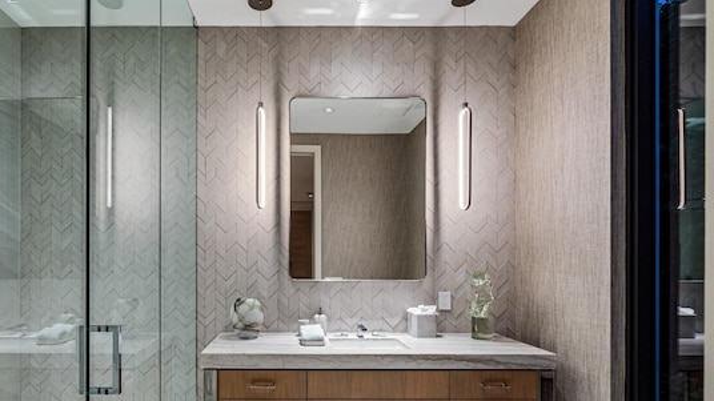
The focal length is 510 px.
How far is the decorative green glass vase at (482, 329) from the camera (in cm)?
272.5
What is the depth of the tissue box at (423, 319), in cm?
280.1
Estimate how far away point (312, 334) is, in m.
2.58
